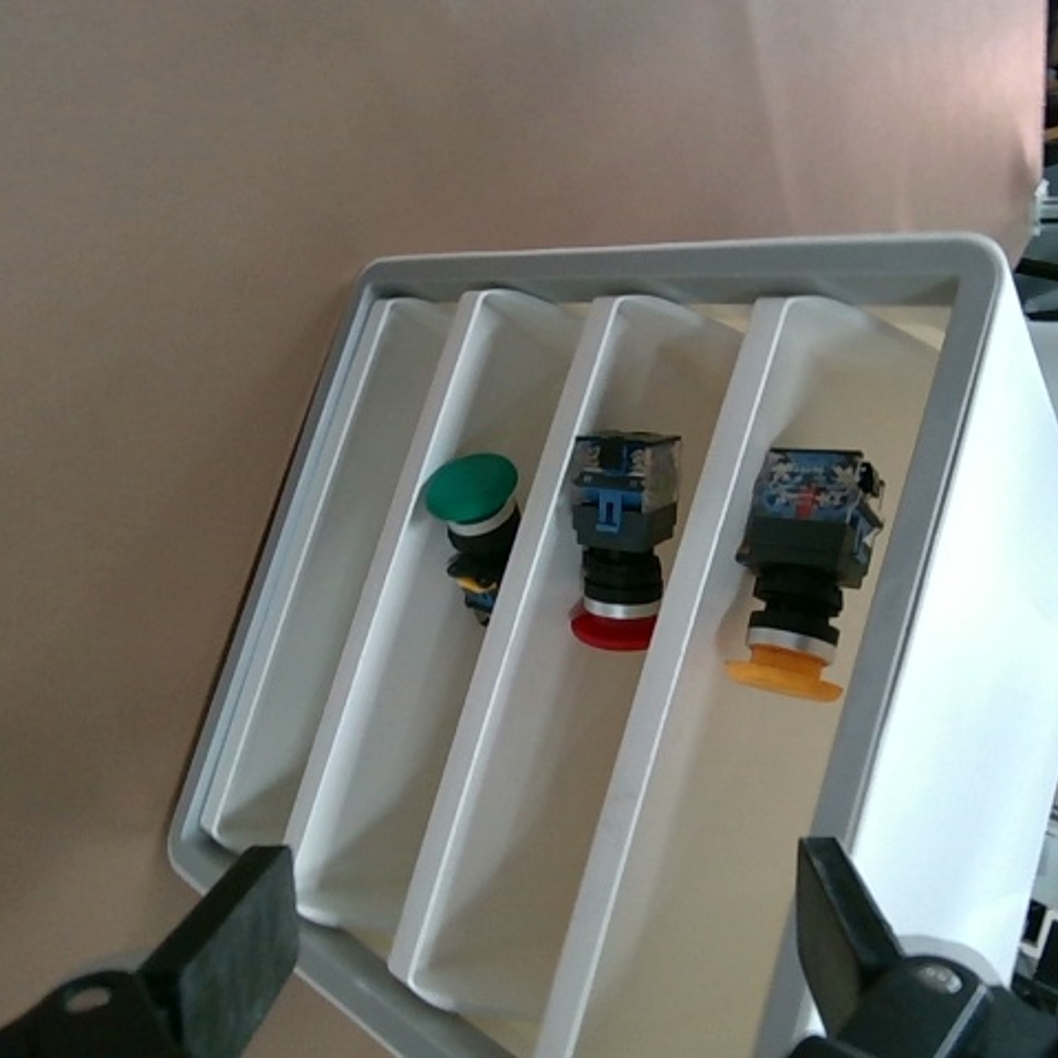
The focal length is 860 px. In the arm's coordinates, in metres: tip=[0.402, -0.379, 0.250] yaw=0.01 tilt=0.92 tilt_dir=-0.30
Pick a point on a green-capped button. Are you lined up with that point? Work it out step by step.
Green-capped button: at (472, 486)
Where the gripper would land, going straight down: (39, 576)
Error right in the picture ≈ 0.124 m
Error up in the picture ≈ 0.022 m
Picture right, in the arm's axes = (cos(yaw), sin(yaw)) = (cos(0.01), sin(0.01)) = (1.000, 0.010)
Picture up, in the arm's axes = (-sin(yaw), cos(yaw)) = (-0.010, 1.000)
Move = error right * picture right + error up * picture up = 0.124 * (1.000, 0.010) + 0.022 * (-0.010, 1.000) = (0.124, 0.023) m
New position = tip + move = (0.402, -0.379) + (0.124, 0.023) = (0.526, -0.356) m
Distance to move = sqrt(0.124^2 + 0.023^2) = 0.126 m
Lined up (within 0.02 m)? 0.126 >= 0.02, so no
